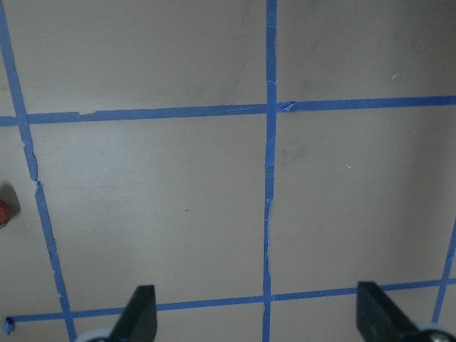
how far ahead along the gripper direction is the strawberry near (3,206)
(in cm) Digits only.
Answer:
16.8
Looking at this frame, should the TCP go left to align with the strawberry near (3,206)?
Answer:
yes
